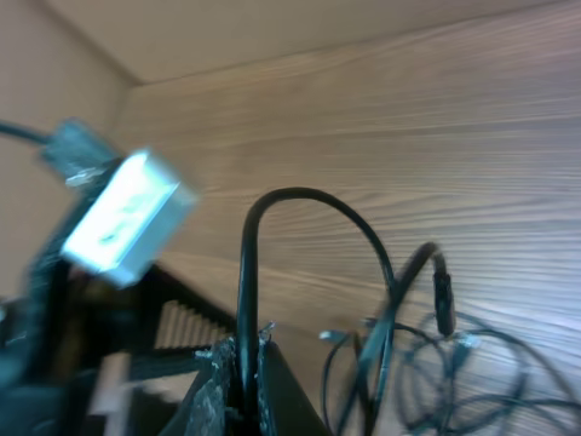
Compare the depth of the point at (120, 328) and the point at (431, 409); which is closer to the camera? Format: JSON
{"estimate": "point at (120, 328)"}
Compare the depth of the point at (339, 155) and the point at (548, 118); which is closer to the camera? Format: JSON
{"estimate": "point at (548, 118)"}
Compare the depth of the point at (517, 33) and the point at (234, 156); which is closer to the camera? Format: JSON
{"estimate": "point at (517, 33)"}
